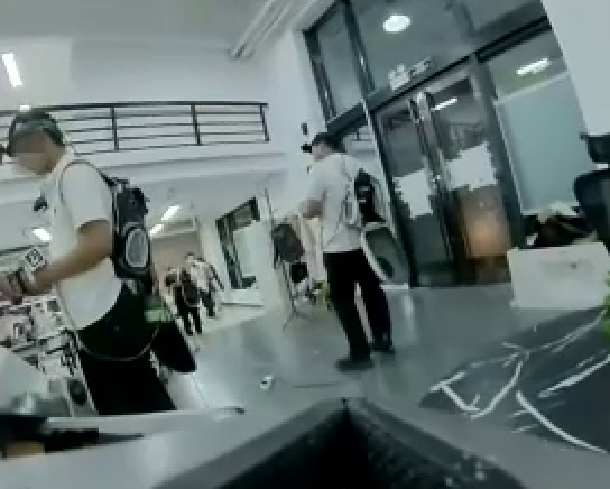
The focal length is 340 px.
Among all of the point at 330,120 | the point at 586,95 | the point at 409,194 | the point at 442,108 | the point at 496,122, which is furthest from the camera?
the point at 330,120

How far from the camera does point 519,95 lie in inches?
111.76

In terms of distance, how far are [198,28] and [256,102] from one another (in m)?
1.679

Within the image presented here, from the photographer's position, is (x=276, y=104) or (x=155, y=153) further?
(x=276, y=104)

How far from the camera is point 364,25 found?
4.217 metres

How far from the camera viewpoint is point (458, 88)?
133.15 inches

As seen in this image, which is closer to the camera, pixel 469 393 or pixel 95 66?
pixel 469 393

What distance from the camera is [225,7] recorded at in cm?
490.1

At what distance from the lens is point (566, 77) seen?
7.851ft

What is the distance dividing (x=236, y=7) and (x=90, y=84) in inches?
104.95

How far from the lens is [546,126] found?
268.6 cm

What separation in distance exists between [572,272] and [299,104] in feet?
13.824

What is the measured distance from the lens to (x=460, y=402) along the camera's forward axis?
44.0 centimetres

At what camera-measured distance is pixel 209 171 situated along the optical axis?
491.4cm

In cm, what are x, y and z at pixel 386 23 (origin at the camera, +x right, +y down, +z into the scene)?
(104.9, -296.3, 391.3)

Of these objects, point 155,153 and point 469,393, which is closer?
point 469,393

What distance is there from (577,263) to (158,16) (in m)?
6.410

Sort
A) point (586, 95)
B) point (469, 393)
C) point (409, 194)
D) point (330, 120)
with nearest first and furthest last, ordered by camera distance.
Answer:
point (469, 393) < point (586, 95) < point (409, 194) < point (330, 120)

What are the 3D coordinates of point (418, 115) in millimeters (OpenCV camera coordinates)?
(1386, -1601, 3851)

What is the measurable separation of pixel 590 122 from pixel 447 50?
72.79 inches

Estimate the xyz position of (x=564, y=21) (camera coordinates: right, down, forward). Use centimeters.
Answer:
(217.8, -191.2, 205.1)

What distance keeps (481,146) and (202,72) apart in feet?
14.534

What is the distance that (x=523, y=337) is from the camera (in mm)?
571
